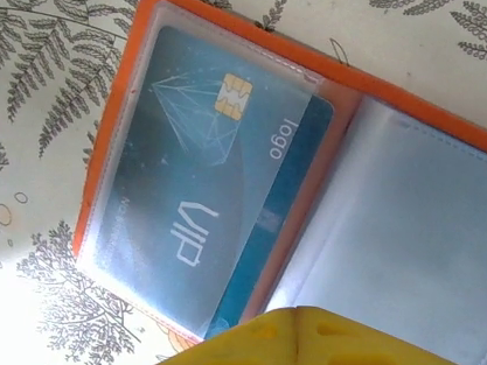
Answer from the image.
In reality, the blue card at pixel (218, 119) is 4.8 centimetres wide.
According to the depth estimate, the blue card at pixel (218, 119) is 12.6 centimetres from the camera.
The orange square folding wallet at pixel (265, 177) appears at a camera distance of 12.6 centimetres.
